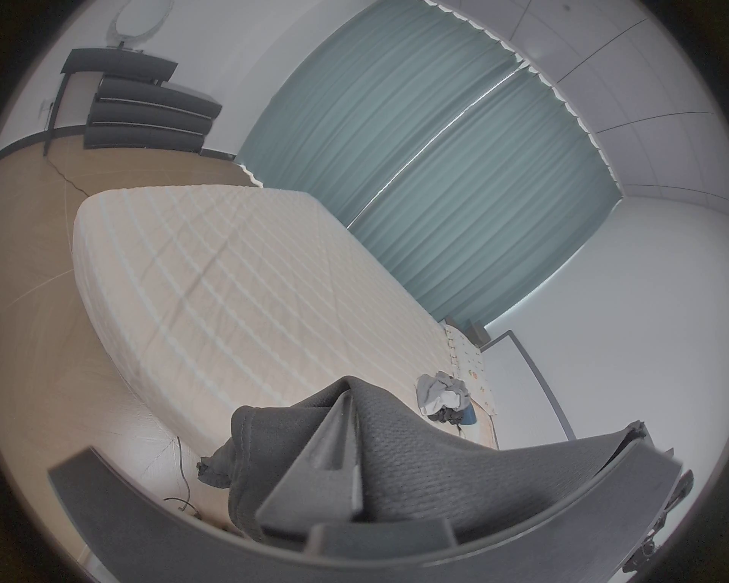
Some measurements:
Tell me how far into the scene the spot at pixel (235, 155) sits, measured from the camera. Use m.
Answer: It's 1.873 m away.
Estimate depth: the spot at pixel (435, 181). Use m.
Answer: Somewhere near 1.517 m.
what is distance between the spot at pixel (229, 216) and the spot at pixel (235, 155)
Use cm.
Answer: About 220.4 cm, straight-line.
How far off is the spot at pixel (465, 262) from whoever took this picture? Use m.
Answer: About 1.709 m.
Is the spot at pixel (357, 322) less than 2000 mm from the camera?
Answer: Yes.
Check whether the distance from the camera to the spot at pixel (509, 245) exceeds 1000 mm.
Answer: Yes.
